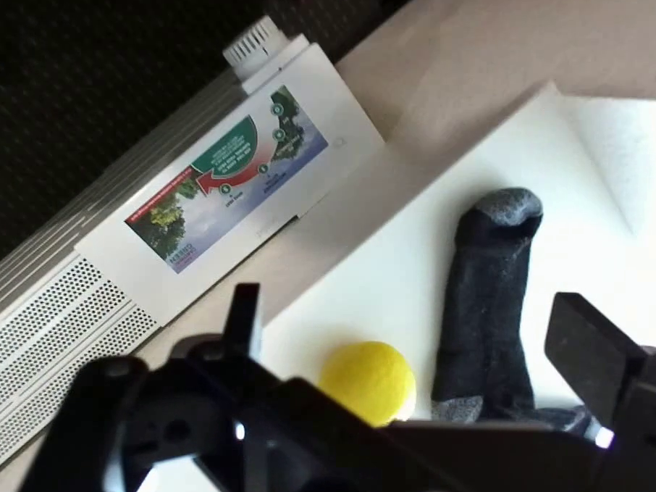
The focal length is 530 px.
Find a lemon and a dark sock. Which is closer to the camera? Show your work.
Lemon: at (369, 381), depth ≈ 37.3 cm
Dark sock: at (486, 298), depth ≈ 42.0 cm
Compare the depths: 37.3 < 42.0
Closer to the camera: lemon
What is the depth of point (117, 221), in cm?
51.0
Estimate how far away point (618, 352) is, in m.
0.127
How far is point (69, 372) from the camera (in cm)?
54.6
